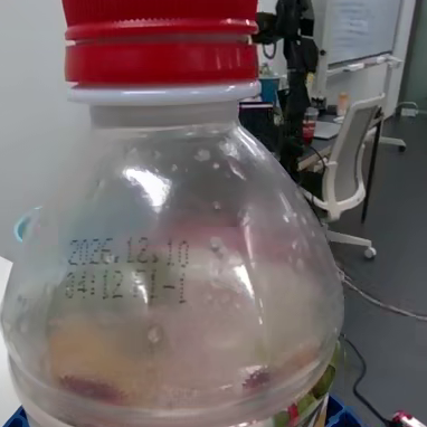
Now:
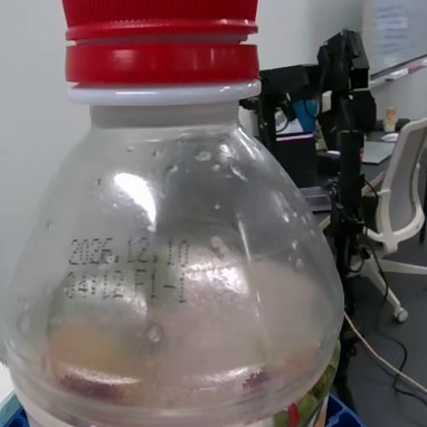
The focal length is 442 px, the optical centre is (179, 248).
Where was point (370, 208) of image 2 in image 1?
[317, 176]
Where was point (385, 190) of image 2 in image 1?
[332, 162]
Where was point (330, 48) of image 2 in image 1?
[285, 1]
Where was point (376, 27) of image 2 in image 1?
[337, 20]
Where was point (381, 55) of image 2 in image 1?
[341, 47]
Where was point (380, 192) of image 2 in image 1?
[327, 164]
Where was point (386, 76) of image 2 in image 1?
[343, 67]
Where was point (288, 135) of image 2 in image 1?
[250, 103]
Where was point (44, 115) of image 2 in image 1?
[26, 60]
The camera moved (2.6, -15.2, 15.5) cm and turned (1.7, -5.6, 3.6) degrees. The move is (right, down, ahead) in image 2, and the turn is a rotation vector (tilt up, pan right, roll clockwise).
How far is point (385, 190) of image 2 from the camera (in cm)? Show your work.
Match in image 1: (332, 162)
Lens distortion: small
Corrected for the turn = (332, 162) rotated by (-1.7, 5.6, -3.6) degrees = (376, 161)
Disparity in y = 161 - 190 = -29 px
Pixels from centre = 161 - 248 = -87 px
Depth = (focal length × move down - pixels from centre × move ahead) / disparity = (442 × (-15.2) - (-87) × 15.5) / (-29) = (-6718.4 - (-1348.5)) / (-29) = -5369.9 / (-29) = 185.2 cm
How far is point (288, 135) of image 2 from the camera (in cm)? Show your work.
Match in image 1: (250, 103)
Lens distortion: small
Corrected for the turn = (250, 103) rotated by (-1.7, 5.6, -3.6) degrees = (285, 109)
Disparity in y = 109 - 135 = -26 px
Pixels from centre = 109 - 248 = -139 px
Depth = (focal length × move down - pixels from centre × move ahead) / disparity = (442 × (-15.2) - (-139) × 15.5) / (-26) = (-6718.4 - (-2154.5)) / (-26) = -4563.9 / (-26) = 175.5 cm
